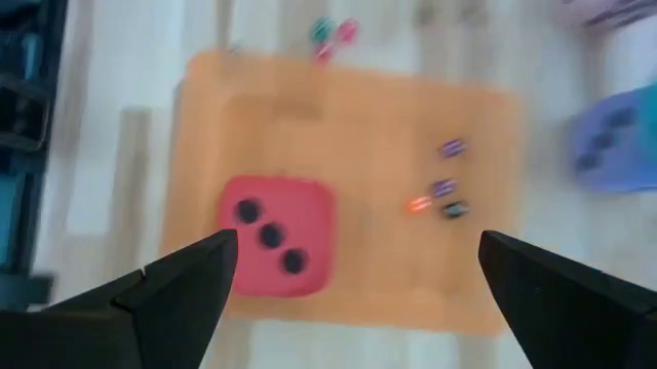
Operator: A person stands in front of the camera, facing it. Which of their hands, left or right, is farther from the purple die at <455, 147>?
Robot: right
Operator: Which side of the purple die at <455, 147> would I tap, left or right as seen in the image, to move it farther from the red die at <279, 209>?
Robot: left
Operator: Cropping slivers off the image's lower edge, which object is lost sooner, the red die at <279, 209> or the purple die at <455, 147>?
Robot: the red die
